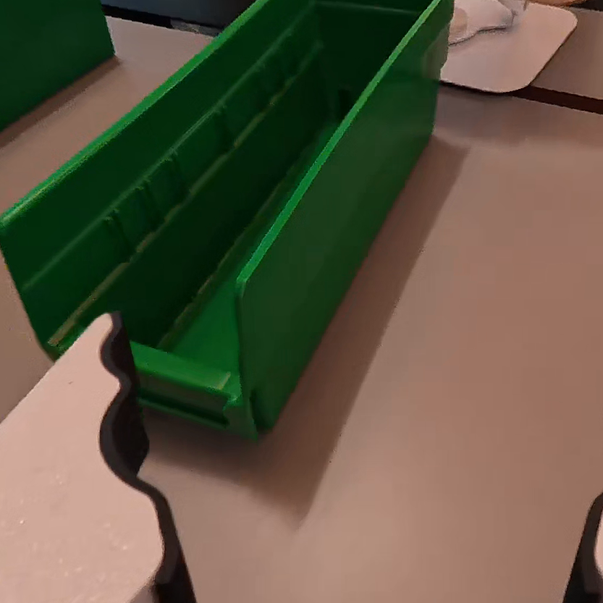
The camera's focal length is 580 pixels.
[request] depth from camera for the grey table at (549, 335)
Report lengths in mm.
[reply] 286 millimetres
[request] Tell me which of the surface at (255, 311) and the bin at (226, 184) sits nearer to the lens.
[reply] The surface at (255, 311)
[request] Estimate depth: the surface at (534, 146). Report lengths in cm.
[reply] 40.1 centimetres
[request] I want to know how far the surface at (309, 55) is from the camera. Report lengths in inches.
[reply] 16.2 inches
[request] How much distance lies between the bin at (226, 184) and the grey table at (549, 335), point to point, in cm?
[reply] 19.7 centimetres
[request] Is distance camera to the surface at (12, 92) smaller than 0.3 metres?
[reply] No
